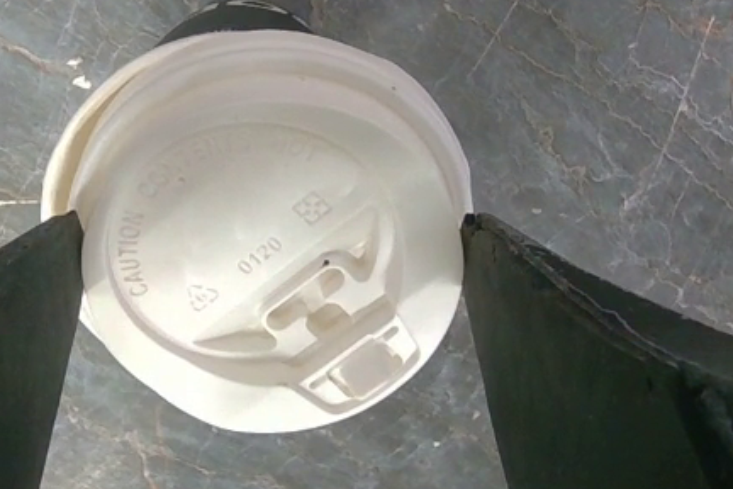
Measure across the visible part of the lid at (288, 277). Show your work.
Physical size ≈ 9.0 cm
Edges: (196, 38), (342, 417)
Size in the image = √((342 - 196)² + (417 - 38)²) = 406 px
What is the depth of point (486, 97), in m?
0.277
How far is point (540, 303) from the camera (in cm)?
10.3
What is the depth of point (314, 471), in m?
0.349
